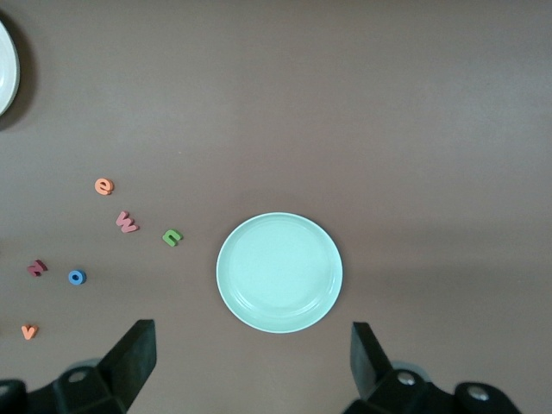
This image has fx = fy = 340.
I need the width of the blue plate.
0.198 m
Checking: how far is the blue plate from my camera right now?
0.542 m
